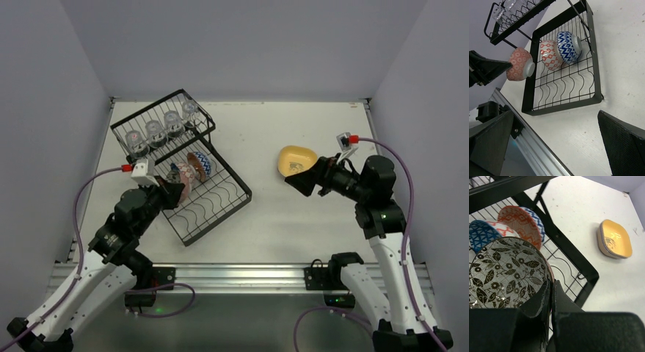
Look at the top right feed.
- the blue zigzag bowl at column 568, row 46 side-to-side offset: right 4.0 centimetres
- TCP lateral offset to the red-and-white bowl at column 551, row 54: left 1.4 centimetres
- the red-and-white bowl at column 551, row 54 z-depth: 48.2 centimetres
